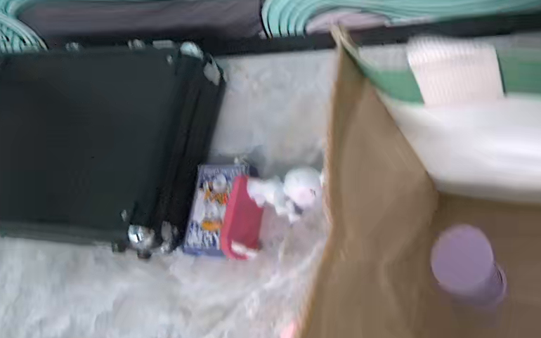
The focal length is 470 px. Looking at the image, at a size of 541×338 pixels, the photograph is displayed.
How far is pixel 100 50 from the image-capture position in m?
0.615

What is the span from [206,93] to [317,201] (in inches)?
7.00

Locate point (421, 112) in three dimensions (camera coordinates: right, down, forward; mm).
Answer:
(78, -28, 237)

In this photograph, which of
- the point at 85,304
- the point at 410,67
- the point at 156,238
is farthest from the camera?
the point at 85,304

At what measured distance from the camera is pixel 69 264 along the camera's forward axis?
60.9 centimetres

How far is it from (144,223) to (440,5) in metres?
0.366

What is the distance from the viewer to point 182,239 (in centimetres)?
54.1

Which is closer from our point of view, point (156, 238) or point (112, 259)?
point (156, 238)

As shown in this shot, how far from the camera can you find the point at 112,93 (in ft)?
1.907

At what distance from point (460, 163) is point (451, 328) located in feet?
0.506

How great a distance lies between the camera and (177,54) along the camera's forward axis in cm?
56.5

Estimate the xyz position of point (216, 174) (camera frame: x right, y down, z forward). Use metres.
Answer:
(-0.049, 0.007, 0.534)

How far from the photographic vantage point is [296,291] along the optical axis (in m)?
0.464

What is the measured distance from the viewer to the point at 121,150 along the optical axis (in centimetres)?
54.5

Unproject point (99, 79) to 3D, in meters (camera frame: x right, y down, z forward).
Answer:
(-0.170, -0.087, 0.597)

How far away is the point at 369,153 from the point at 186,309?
0.318m

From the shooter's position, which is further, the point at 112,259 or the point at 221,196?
the point at 112,259

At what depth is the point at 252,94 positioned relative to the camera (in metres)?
0.574

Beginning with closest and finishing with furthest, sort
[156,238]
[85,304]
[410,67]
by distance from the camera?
[410,67]
[156,238]
[85,304]

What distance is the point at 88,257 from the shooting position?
1.967 feet

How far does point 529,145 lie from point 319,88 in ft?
1.044

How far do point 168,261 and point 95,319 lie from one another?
0.095m
